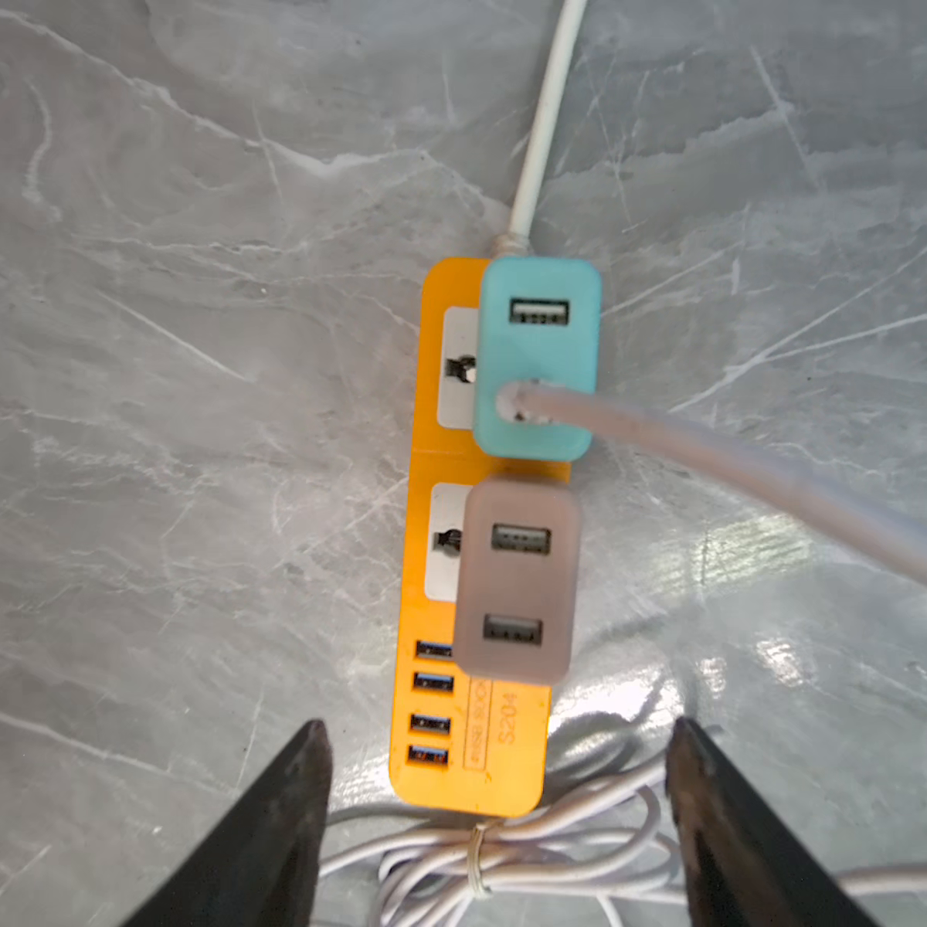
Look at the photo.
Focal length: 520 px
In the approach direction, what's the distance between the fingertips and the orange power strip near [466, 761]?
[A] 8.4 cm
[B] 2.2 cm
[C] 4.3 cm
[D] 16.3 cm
C
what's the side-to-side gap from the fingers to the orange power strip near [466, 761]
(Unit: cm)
1.1 cm to the left
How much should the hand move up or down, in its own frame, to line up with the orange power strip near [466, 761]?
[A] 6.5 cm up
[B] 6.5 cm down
B
